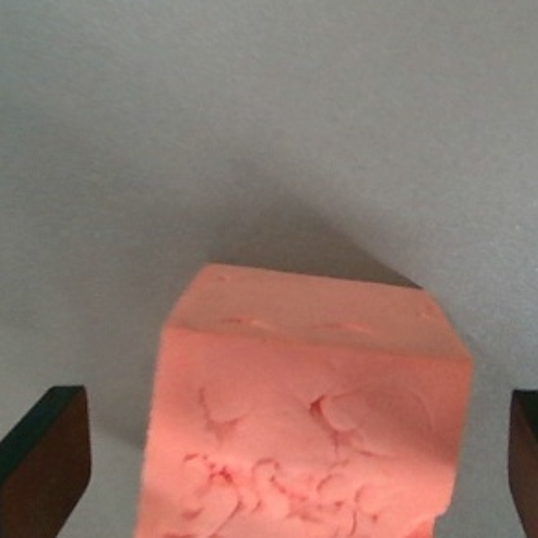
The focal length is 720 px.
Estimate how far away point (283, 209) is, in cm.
19.6
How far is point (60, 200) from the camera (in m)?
0.192
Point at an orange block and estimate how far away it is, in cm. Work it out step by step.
Location: (311, 396)
Opposite edges: (150, 428), (455, 468)
Size in the image = sqrt((455 - 150)**2 + (468 - 428)**2) = 308 px
True size ~ 6.1 cm
Depth = focal length * true size / size in the image = 720 * 6.1 / 308 = 14.3 cm
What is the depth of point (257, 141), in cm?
19.4
